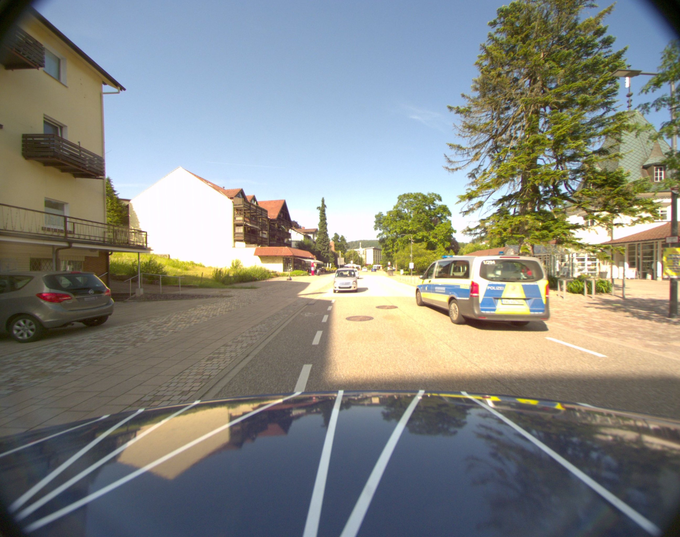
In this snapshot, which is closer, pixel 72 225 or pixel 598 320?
pixel 598 320

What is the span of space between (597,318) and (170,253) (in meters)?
49.3

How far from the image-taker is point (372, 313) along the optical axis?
28.7ft

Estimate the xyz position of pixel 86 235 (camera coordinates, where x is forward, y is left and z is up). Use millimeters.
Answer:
(12397, 13234, 1872)

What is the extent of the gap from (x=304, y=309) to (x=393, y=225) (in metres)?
53.0

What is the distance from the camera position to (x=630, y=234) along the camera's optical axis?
22.4 metres

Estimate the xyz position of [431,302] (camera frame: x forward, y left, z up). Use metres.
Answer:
(8.20, -3.10, -1.09)

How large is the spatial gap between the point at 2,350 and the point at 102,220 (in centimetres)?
1085

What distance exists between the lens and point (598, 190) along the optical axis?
1307cm

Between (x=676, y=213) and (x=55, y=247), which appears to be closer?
(x=676, y=213)

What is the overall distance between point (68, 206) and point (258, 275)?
57.4ft

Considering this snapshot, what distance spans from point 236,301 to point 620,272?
32.9 metres

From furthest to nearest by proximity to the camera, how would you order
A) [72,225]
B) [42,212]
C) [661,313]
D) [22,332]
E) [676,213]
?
[72,225], [42,212], [661,313], [676,213], [22,332]

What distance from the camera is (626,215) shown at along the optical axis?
37.1 ft

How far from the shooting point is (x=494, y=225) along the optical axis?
15343mm

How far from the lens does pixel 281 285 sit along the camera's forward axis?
2180 cm

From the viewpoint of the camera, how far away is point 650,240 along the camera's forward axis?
734 inches

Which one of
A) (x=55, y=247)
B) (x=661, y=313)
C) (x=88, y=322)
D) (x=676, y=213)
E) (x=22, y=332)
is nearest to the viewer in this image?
(x=22, y=332)

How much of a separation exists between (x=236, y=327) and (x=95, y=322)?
11.0 feet

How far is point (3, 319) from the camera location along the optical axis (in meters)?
5.08

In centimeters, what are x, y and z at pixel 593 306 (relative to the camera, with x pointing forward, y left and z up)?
(964, -1018, -143)

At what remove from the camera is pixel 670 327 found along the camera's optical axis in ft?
21.0
